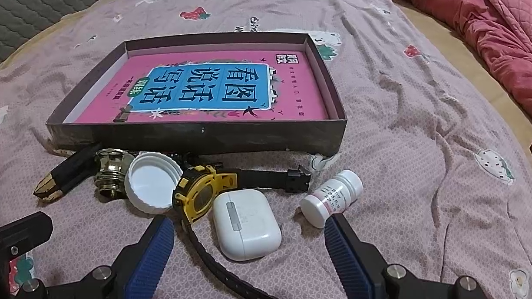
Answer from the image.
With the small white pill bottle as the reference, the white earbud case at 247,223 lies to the left in the picture.
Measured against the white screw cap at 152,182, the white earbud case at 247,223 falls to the right in the image.
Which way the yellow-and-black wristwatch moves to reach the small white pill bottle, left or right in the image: right.
